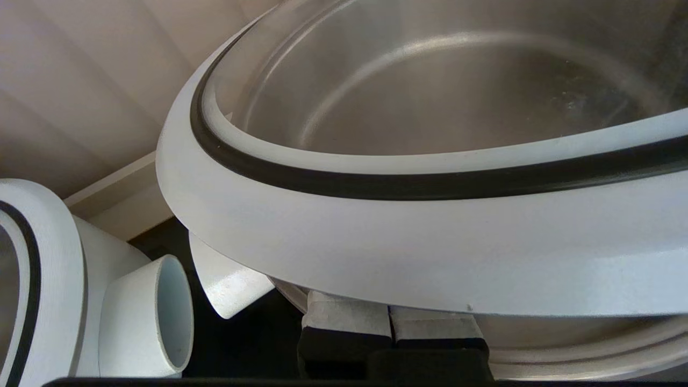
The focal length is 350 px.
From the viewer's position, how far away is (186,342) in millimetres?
234

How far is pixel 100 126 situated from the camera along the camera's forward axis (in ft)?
1.27

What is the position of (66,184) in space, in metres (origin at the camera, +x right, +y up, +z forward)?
(-0.327, 0.018, 0.410)

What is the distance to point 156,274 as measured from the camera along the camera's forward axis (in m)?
0.23

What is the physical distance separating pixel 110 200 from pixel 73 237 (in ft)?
0.64

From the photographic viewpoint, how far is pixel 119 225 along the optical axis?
39.3cm

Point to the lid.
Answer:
(430, 252)

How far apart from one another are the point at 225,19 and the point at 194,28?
0.106 ft

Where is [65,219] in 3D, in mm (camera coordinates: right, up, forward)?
(-193, -14, 241)

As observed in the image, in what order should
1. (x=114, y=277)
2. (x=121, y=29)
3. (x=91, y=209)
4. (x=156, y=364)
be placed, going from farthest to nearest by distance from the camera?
(x=91, y=209) → (x=121, y=29) → (x=114, y=277) → (x=156, y=364)

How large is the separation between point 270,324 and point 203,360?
0.203 ft

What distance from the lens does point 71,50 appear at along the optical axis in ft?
1.07

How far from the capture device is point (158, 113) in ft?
1.32

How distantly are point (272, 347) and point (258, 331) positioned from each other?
0.061 feet

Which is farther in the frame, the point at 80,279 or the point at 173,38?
the point at 173,38

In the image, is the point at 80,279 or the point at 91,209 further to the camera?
the point at 91,209

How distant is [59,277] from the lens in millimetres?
214

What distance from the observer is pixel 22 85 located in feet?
1.08
